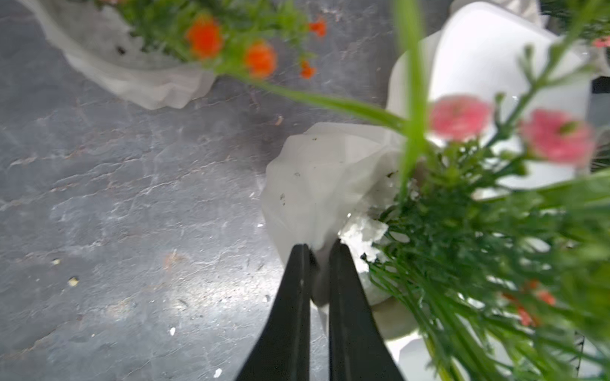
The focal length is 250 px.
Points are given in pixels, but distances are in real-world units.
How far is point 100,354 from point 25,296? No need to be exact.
The distance is about 2 inches.
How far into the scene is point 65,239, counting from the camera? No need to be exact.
Maybe 6 inches.
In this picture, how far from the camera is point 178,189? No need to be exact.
The camera is 8 inches from point 178,189.
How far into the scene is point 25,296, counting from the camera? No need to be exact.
It's 6 inches away.
